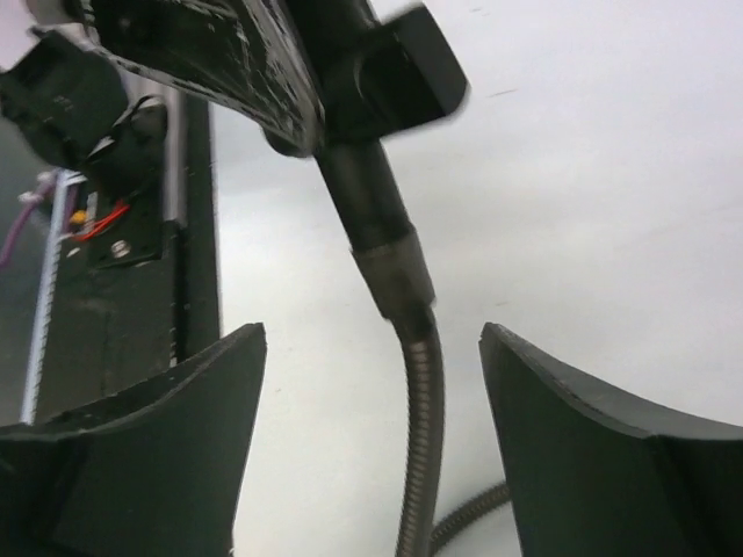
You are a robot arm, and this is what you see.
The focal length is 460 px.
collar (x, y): (395,269)
